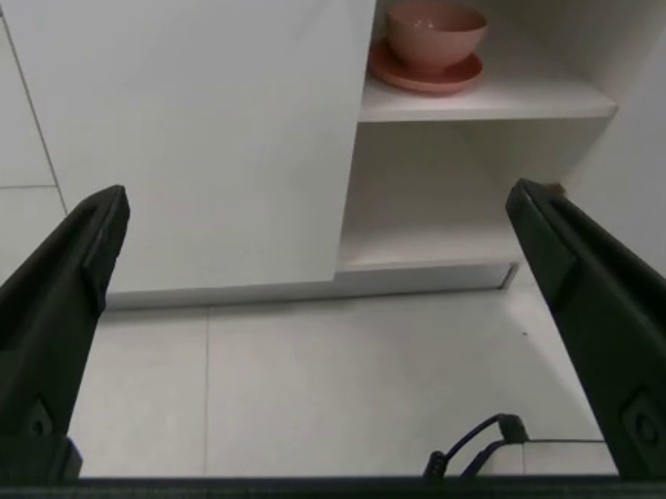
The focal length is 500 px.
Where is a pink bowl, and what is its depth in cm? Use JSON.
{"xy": [432, 40], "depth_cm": 66.0}
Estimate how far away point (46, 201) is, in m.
0.649
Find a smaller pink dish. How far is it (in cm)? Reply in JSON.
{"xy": [388, 69], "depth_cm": 69.3}
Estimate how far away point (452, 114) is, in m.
0.651
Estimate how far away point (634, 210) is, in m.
0.670
